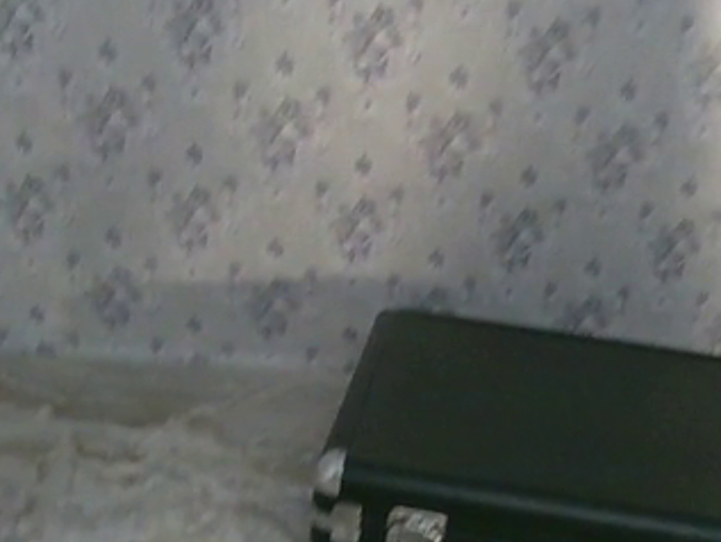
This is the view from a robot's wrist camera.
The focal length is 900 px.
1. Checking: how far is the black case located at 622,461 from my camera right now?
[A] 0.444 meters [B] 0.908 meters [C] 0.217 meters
A
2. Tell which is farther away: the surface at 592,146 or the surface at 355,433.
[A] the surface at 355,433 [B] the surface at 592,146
B
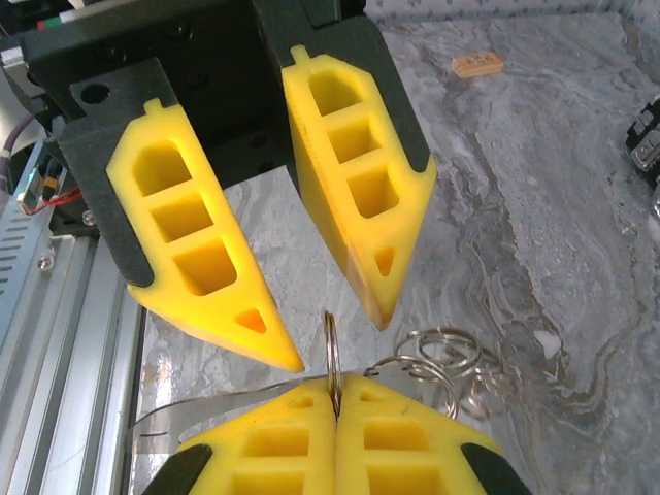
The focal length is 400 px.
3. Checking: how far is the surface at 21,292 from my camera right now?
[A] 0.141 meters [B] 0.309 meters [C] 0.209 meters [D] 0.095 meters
B
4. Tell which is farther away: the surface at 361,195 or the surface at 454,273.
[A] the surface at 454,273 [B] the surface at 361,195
A
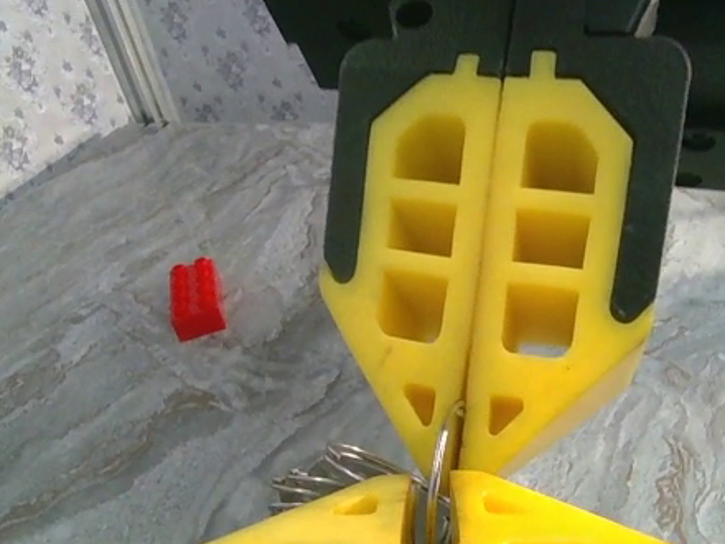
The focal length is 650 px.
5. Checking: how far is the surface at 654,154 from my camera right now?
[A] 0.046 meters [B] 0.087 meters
B
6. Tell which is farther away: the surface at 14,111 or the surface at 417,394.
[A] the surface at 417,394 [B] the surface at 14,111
B
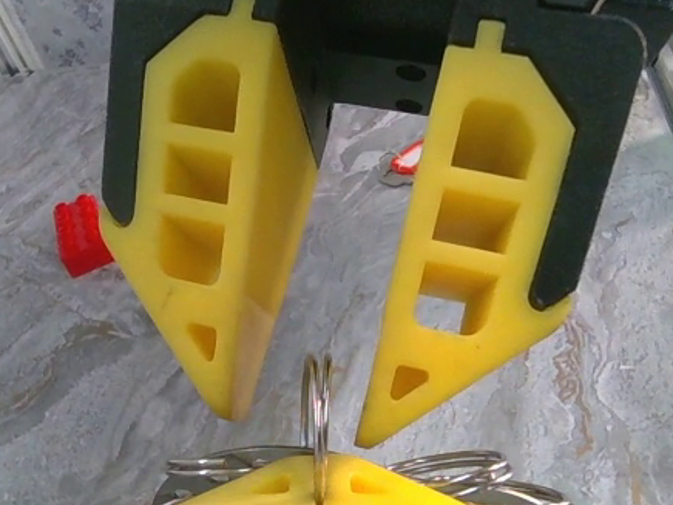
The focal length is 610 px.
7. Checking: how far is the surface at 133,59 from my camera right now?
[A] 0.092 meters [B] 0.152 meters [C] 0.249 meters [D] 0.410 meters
A
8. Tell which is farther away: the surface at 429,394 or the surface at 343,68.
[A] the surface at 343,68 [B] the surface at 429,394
A
